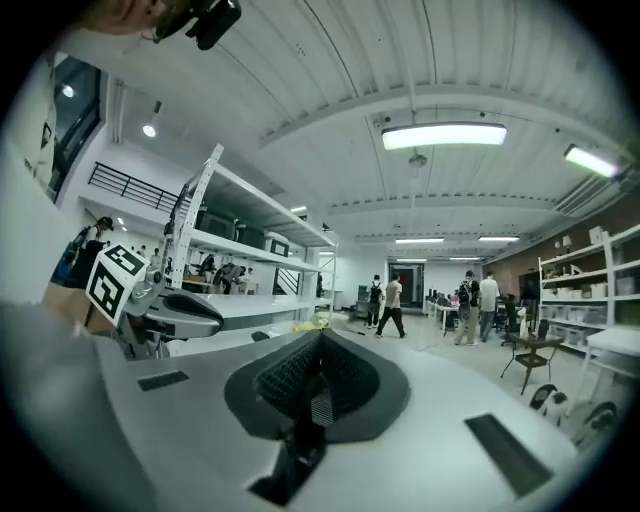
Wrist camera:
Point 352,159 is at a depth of 1.86 m.
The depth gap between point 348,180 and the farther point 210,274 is 2.44 m.
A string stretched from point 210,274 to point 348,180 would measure 5.49 m.
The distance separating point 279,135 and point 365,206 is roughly 2.04 m.
